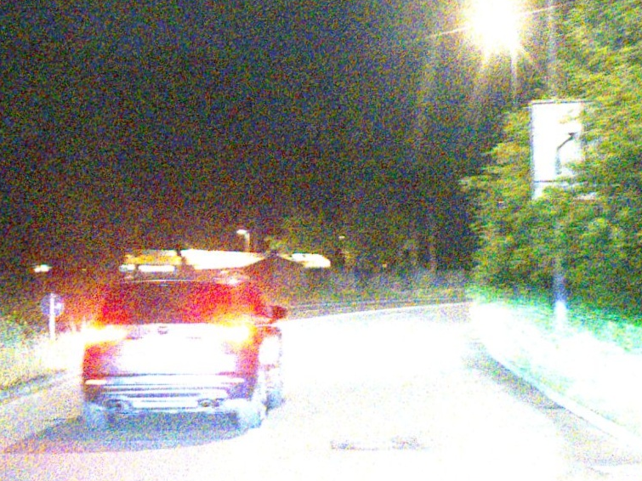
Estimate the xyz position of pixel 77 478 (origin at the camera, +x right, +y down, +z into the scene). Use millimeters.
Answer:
(-1889, 1780, 10931)

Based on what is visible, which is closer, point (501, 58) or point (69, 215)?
point (501, 58)

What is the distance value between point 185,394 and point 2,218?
1594 inches

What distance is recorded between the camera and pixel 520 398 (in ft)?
56.8

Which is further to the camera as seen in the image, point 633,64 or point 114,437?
point 633,64

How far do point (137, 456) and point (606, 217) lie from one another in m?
7.84

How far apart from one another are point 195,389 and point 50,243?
41.0 m

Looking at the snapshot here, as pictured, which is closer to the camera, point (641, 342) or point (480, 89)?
point (641, 342)

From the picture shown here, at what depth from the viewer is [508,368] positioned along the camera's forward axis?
23048 mm

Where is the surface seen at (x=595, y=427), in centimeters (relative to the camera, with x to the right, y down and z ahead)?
(277, 180, 1367)

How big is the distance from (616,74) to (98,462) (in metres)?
11.2

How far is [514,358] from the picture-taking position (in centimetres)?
2277

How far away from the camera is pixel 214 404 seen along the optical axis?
43.7 ft

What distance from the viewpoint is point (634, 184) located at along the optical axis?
57.9 feet

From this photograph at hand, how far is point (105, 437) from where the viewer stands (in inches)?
541

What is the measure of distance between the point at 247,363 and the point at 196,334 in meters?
0.56

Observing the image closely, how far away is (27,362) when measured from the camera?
21.2 m

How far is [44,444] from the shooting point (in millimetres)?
13302

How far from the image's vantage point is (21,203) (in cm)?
5313

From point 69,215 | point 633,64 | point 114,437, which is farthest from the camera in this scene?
point 69,215

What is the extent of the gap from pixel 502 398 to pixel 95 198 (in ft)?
161

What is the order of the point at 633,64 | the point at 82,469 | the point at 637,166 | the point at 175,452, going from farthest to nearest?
the point at 633,64 > the point at 637,166 > the point at 175,452 > the point at 82,469

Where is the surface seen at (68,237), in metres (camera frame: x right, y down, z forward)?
(-9.90, -0.10, 55.43)
